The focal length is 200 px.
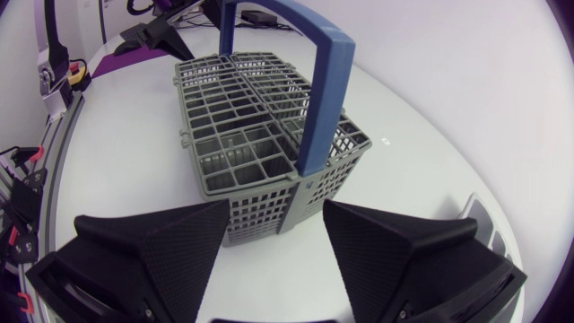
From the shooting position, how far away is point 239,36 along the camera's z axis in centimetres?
73.9

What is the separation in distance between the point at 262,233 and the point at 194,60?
0.233 m

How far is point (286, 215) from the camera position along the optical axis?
0.178m

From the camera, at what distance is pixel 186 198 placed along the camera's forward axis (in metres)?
0.235

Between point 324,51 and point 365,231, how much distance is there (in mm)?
80

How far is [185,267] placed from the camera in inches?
2.39

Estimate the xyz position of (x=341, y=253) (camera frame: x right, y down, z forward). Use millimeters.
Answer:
(30, 49, 87)

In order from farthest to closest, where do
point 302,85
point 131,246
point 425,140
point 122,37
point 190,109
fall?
1. point 122,37
2. point 425,140
3. point 302,85
4. point 190,109
5. point 131,246

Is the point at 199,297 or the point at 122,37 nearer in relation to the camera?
the point at 199,297

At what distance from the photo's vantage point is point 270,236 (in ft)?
0.721

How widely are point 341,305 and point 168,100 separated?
1.494 ft

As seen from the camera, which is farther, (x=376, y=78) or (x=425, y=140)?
(x=376, y=78)

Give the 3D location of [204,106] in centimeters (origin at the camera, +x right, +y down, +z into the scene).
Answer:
(-6.8, -4.1, 17.3)

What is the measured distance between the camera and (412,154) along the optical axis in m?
0.364

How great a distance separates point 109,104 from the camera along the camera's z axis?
343mm

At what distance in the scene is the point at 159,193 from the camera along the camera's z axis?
0.759ft

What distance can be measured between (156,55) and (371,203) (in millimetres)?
731

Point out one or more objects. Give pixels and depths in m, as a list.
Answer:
- handle (323,90): 0.097 m
